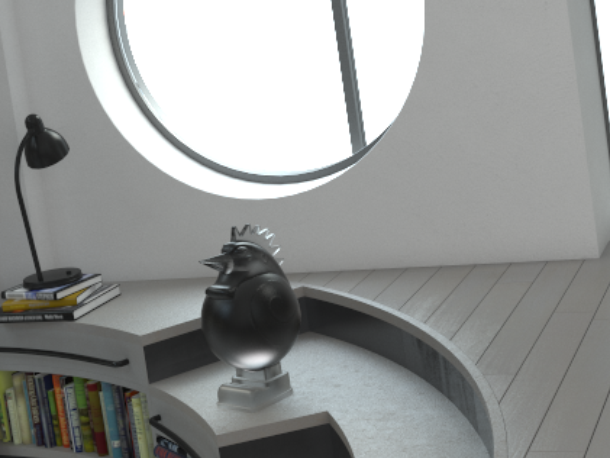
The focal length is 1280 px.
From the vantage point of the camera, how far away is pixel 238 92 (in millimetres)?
25368

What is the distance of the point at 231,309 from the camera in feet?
13.1

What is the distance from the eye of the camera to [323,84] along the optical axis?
25150 millimetres

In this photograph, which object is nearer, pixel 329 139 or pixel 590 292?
pixel 590 292

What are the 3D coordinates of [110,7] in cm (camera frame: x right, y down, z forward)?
(-83, -94, 538)

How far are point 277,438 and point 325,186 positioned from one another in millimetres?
1275

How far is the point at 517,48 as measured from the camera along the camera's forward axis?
4561 millimetres

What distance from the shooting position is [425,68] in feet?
15.4

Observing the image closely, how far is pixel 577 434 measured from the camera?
3.06 metres

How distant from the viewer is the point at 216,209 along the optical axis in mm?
5128

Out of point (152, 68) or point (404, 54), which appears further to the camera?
point (404, 54)

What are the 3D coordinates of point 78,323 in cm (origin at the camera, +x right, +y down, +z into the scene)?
(-83, 35, 476)

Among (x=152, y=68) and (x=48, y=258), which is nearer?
(x=48, y=258)

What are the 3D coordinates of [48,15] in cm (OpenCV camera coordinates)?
(-106, -88, 520)

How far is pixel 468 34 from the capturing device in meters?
4.61

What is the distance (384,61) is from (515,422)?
128 ft

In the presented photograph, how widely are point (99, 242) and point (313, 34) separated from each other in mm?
20105

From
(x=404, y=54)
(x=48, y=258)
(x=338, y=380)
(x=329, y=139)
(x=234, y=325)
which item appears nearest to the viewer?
(x=234, y=325)

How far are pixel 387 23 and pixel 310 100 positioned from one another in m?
17.2

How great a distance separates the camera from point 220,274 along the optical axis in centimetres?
409

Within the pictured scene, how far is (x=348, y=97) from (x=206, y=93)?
3944mm

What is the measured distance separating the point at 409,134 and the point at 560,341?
126 cm

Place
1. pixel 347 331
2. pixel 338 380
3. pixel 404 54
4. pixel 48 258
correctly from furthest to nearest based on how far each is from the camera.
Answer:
pixel 404 54, pixel 48 258, pixel 347 331, pixel 338 380
